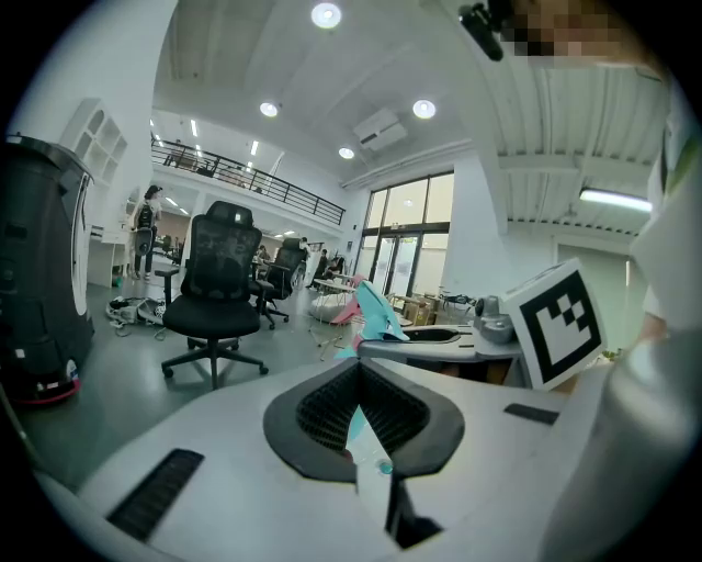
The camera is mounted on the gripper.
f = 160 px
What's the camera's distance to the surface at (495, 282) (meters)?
2.593
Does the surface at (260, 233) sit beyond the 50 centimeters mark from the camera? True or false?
True.
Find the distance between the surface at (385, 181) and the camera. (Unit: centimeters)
499.4
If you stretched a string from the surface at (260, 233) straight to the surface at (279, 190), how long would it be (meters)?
4.905
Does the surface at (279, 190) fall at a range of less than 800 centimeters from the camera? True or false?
True.
